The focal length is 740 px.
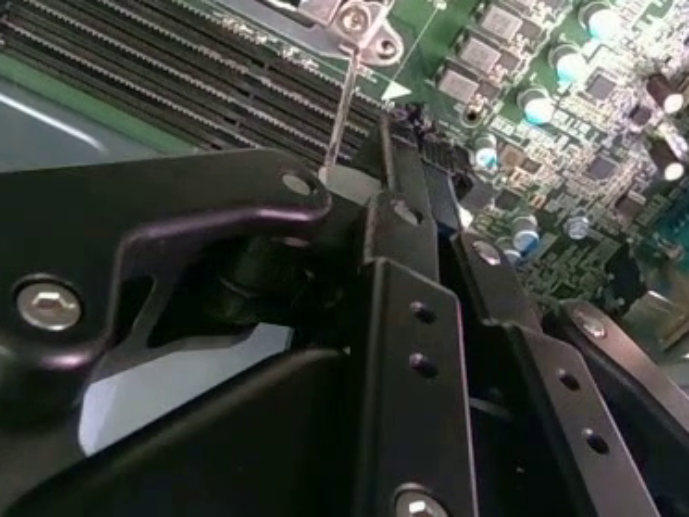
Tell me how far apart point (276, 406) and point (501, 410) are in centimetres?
3.1

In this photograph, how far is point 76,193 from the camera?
0.09 m

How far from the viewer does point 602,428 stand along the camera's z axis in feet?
0.29

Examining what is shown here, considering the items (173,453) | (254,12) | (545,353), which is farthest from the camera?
(254,12)

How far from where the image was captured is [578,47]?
197 millimetres

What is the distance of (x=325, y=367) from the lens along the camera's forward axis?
88 millimetres

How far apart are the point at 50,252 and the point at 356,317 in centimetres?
3.7

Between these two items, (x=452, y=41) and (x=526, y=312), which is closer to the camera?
(x=526, y=312)

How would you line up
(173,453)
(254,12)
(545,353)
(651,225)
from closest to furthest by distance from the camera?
(173,453), (545,353), (254,12), (651,225)

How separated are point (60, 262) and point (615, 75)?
0.565 ft

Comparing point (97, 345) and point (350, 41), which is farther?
point (350, 41)

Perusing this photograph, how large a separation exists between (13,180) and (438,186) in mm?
81

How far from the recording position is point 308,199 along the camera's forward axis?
109 millimetres

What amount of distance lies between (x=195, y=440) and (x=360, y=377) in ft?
0.06

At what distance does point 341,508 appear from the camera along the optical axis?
67 mm

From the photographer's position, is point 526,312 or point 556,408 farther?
point 526,312

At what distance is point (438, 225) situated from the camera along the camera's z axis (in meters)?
0.13

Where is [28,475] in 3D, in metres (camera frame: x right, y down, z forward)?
(-0.028, 0.019, 0.067)

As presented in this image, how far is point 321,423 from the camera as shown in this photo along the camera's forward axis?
0.264 ft

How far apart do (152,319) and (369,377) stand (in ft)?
0.11

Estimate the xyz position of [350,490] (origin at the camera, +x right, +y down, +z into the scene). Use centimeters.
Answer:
(0.1, 2.1, 6.7)

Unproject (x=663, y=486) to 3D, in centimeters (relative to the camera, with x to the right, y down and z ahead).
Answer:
(4.3, 3.1, 10.0)

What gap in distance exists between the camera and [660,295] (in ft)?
0.71
